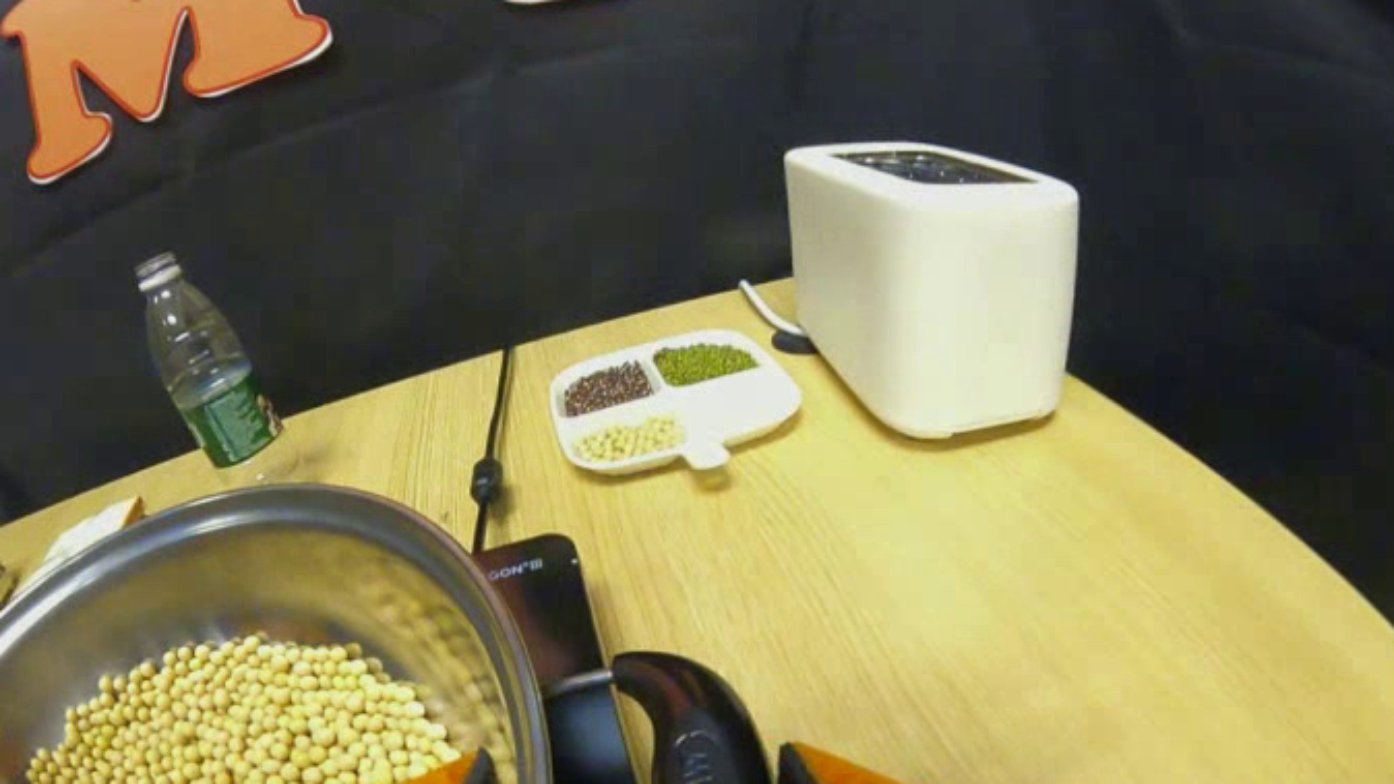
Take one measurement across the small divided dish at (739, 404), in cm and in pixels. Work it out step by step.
Physical span: about 15.6 cm
Edge pixels: (558, 434), (789, 378)
Span in pixels = sqrt((789 - 558)^2 + (434 - 378)^2) = 238 px
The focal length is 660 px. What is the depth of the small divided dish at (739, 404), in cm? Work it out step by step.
Depth = focal length * physical span / span in pixels = 660 * 15.6 / 238 = 43.3 cm
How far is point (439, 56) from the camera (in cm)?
49.3
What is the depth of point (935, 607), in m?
0.259
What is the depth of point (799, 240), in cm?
43.0
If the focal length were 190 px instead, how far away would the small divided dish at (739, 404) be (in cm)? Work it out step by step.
Depth = focal length * physical span / span in pixels = 190 * 15.6 / 238 = 12.5 cm
